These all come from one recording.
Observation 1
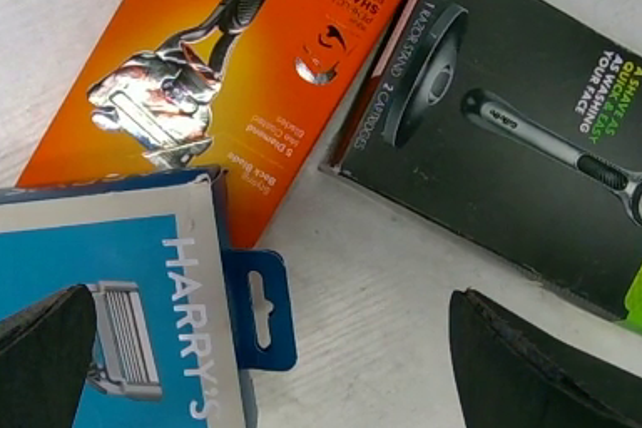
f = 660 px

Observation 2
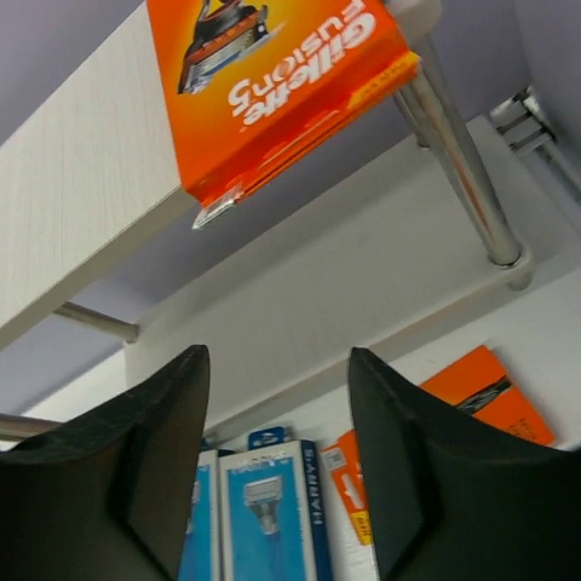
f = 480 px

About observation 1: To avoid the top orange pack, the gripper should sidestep right.
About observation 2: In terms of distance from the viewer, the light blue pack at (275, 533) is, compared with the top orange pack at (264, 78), farther.
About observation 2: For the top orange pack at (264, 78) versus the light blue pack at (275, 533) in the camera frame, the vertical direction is up.
